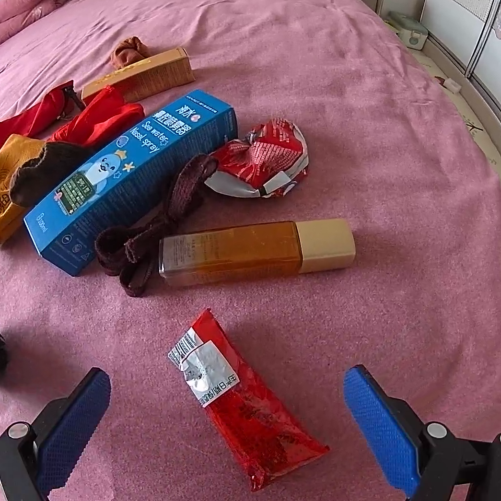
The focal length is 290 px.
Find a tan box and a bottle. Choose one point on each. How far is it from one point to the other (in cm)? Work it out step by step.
Tan box: pixel (157, 73), depth ≈ 25.0 cm
Bottle: pixel (274, 249), depth ≈ 17.1 cm
Offset across the image ≈ 23.1 cm
Depth offset = 25.0 − 17.1 = 7.9 cm
Straight-line distance = √(offset across the image² + depth offset²) = √(23.1² + 7.9²) = 24.4 cm
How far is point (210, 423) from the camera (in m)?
0.164
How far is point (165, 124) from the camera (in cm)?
19.0
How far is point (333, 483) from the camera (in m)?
0.140
